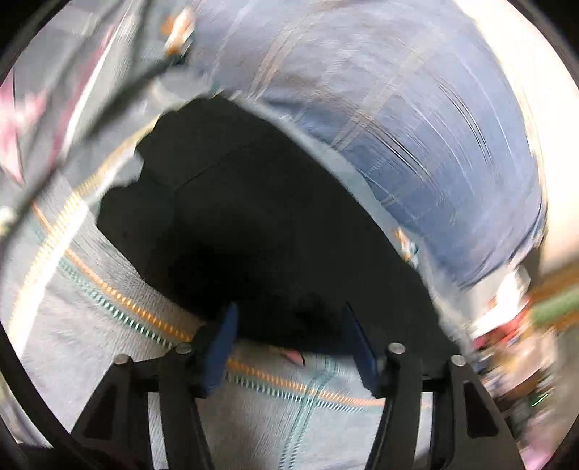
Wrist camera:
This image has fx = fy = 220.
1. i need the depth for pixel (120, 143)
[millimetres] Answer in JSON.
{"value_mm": 144}
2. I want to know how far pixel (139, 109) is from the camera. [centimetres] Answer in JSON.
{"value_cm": 16.6}
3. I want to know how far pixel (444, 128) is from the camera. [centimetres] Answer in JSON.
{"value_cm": 27.8}
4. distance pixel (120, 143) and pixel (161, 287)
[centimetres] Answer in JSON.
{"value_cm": 14.4}
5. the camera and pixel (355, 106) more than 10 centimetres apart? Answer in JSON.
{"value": true}
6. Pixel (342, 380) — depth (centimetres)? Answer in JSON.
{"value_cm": 17.2}
